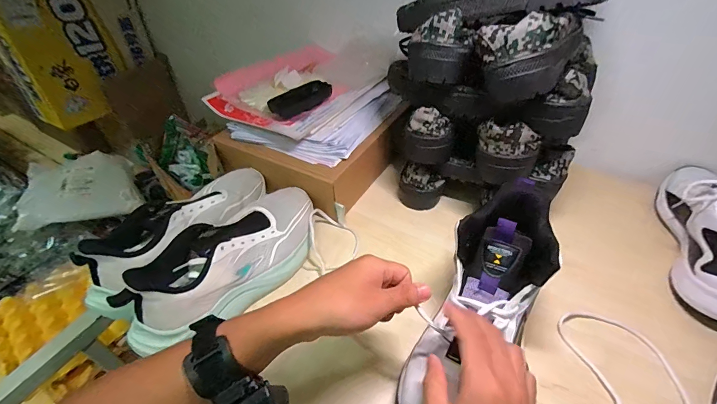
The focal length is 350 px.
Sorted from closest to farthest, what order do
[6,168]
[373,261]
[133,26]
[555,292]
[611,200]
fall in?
1. [373,261]
2. [555,292]
3. [611,200]
4. [133,26]
5. [6,168]

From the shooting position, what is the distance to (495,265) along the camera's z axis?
1.224 ft

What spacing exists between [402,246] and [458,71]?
0.255 m

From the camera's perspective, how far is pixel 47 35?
0.910 meters

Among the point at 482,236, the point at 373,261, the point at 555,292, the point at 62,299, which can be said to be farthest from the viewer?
the point at 62,299

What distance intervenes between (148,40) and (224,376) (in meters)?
1.202

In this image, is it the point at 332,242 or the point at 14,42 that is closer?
the point at 332,242

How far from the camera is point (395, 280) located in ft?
1.085

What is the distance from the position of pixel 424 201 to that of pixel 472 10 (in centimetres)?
28.1

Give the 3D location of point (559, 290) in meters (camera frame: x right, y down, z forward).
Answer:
(0.258, 0.113, 0.448)

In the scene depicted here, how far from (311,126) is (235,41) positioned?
0.922 metres

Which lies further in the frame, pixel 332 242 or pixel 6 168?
pixel 6 168

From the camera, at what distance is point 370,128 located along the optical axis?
23.27 inches

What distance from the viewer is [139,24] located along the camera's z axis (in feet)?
3.438

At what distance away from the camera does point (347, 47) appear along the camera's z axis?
76.0cm

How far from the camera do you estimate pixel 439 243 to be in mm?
527

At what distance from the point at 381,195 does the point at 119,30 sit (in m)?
1.010

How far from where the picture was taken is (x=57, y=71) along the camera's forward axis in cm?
95.5

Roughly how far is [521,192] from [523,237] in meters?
0.049

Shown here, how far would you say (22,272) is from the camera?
0.823 m

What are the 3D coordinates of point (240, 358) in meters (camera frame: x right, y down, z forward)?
(-0.093, 0.124, 0.273)

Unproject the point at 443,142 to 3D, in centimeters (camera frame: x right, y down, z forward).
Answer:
(12.2, -8.5, 49.7)

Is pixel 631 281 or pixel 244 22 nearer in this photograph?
pixel 631 281
